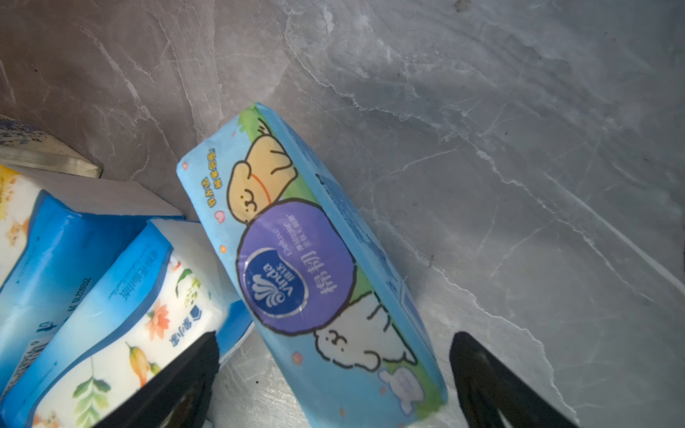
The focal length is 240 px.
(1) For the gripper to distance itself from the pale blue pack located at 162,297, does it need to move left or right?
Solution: right
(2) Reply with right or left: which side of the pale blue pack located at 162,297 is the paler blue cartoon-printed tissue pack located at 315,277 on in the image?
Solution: right
